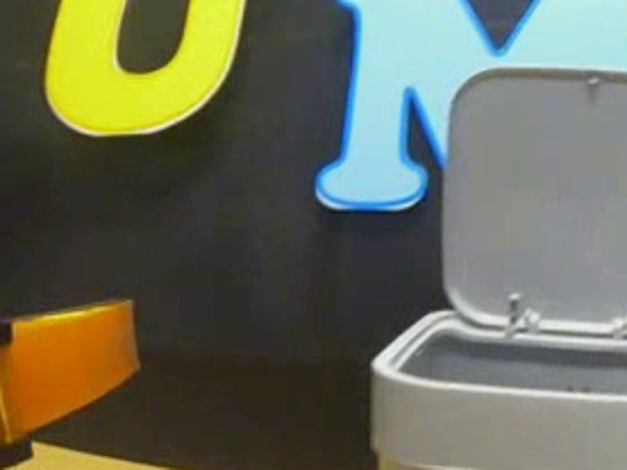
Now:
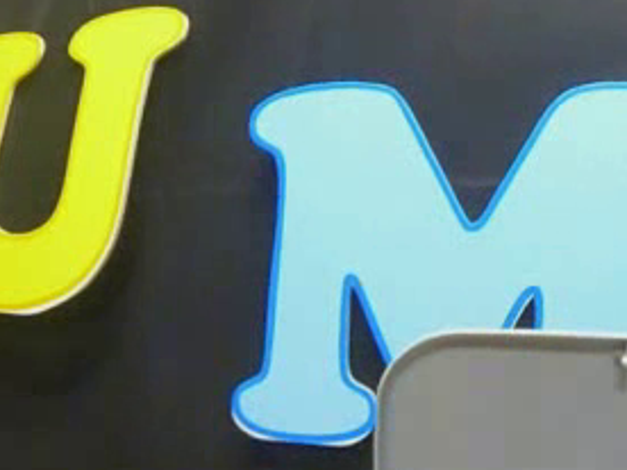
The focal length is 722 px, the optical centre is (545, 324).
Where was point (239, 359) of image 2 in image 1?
[323, 152]
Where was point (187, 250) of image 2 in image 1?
[281, 80]
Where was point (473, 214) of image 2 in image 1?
[498, 47]
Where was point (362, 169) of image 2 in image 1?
[418, 18]
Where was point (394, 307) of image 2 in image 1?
[441, 112]
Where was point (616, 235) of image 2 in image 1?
[599, 62]
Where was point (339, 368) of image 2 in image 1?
[400, 154]
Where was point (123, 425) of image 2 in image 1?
[224, 214]
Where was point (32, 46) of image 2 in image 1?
out of view
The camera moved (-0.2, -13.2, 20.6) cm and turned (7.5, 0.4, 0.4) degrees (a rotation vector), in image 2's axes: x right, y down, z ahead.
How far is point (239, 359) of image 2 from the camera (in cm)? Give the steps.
Match in image 1: (323, 152)
Lens distortion: too large to triangulate
Depth by eye ≈ 51.4 cm
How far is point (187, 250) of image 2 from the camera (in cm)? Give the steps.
Match in image 1: (281, 80)
Lens distortion: too large to triangulate
Depth by eye ≈ 51.2 cm
